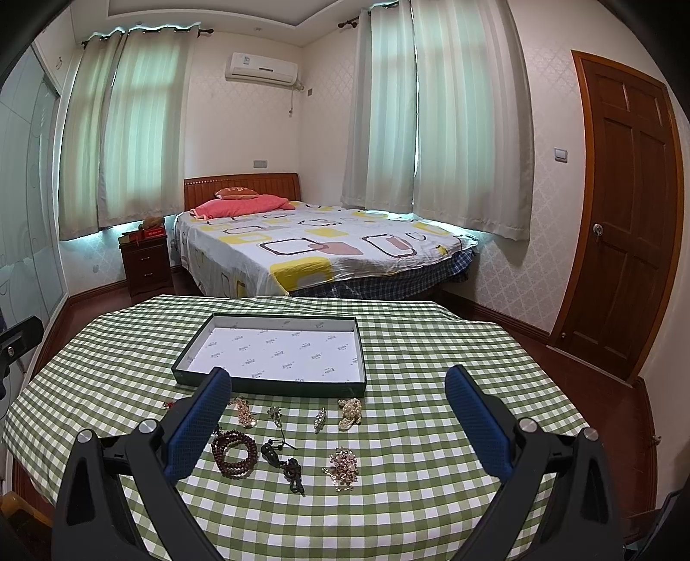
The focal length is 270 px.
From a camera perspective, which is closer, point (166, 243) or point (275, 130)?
point (166, 243)

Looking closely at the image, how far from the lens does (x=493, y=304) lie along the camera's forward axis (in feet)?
5.379

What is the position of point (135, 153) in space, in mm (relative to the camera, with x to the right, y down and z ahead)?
(-1884, -1350, 1670)

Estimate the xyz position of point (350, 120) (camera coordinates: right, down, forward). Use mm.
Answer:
(137, -1617, 2037)

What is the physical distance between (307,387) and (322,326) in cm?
20.9

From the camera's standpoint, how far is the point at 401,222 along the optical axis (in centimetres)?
180.8

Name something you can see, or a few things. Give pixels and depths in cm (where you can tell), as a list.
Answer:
- sparkly brooch (342, 465): 27.7 cm
- black cord pendant (283, 464)
- shallow dark green box (267, 383): 38.5 cm
- wooden door (621, 215)
- green-and-white checked cloth (432, 496): 23.5 cm
- brown bead bracelet (235, 452)

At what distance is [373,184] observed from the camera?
6.739ft

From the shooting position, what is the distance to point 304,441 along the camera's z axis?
0.321 metres

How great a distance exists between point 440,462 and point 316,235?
1.118 metres

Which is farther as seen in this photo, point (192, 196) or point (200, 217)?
point (192, 196)

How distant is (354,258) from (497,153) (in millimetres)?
1251

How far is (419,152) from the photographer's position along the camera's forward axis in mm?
1701

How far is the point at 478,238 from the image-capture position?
5.272ft

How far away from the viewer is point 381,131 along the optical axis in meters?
1.850

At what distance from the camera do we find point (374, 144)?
1.920m

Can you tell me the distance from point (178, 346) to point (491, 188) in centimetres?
180.1

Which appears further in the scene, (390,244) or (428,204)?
(428,204)
